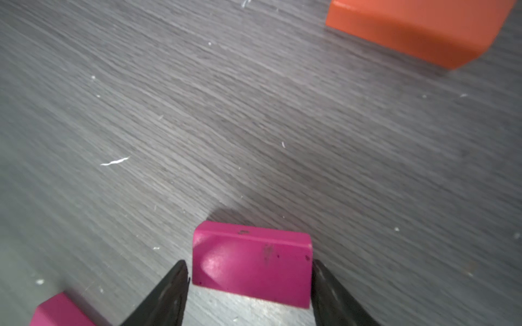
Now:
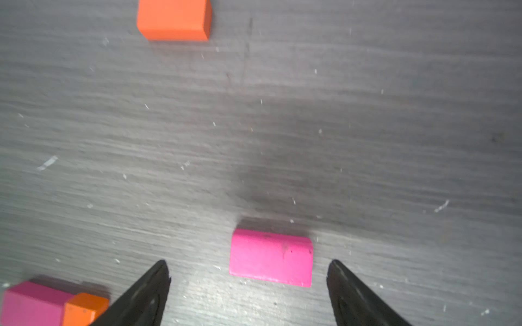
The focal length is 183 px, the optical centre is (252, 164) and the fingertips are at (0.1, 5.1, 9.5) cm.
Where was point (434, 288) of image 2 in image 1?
out of view
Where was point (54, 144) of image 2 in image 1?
[126, 138]
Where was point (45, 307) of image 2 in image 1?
out of view
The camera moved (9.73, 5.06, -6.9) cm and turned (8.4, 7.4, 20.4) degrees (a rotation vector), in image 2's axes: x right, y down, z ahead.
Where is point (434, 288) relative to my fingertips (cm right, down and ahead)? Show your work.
Match in image 1: out of view, so can't triangulate
Depth by eye ≈ 13.1 cm
Right of the camera ≈ 13.1 cm
Down from the camera ≈ 8.3 cm
Offset = (right, down, depth) - fingertips = (13.1, 8.3, 13.1) - (0.1, 5.1, 9.5) = (13.0, 3.2, 3.6) cm
Would the fingertips close on that exact spot? no
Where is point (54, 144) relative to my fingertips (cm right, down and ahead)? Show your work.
Match in image 1: (126, 138)
Lens distortion: small
Without the rotation = (126, 138) rotated by (-8.4, -7.4, -20.4) degrees = (90, 218)
Shift in y = 218 - 144 = 74 px
Pixels from centre = 218 - 164 = 54 px
Depth = (focal length * move down - pixels from centre * move ahead) / shift = (183 * 5.06 - 54 * (-6.9)) / 74 = (925.98 - (-372.6)) / 74 = 1298.58 / 74 = 17.5 cm
Right of the camera = (x - centre x) * depth / focal length = (54 - 252) * 17.5 / 183 = -18.9 cm
Down from the camera = (y - centre y) * depth / focal length = (144 - 164) * 17.5 / 183 = -1.9 cm
Offset = (right, down, depth) - fingertips = (-18.9, -1.9, 17.5) - (0.1, 5.1, 9.5) = (-19.0, -7.0, 8.0) cm
Would the fingertips close on that exact spot? no
